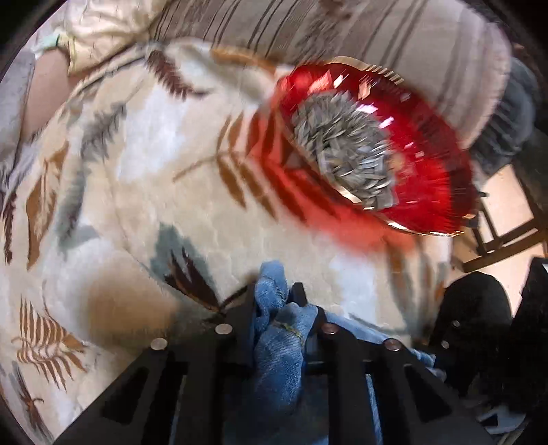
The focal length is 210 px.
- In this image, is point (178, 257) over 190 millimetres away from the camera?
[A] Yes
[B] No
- [B]
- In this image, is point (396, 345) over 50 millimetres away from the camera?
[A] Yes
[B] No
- [A]
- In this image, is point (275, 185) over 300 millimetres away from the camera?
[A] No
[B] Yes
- [A]
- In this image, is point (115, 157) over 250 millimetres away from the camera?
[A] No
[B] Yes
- [A]
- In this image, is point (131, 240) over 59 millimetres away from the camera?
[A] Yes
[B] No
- [A]
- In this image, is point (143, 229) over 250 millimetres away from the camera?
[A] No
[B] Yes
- [A]
